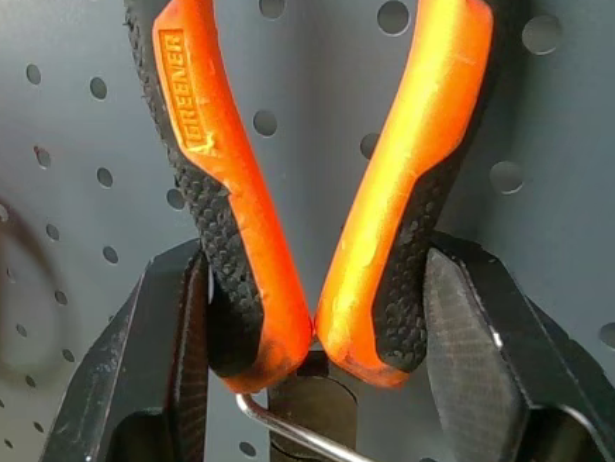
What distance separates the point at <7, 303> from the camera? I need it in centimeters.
approx. 18.5 cm
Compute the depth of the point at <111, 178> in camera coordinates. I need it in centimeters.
approx. 14.2 cm
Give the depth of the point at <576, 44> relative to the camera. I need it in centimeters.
approx. 8.8 cm
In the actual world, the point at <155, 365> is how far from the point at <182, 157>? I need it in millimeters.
approx. 30 mm
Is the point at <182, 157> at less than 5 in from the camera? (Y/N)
Y
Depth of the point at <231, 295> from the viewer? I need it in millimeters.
approx. 85 mm
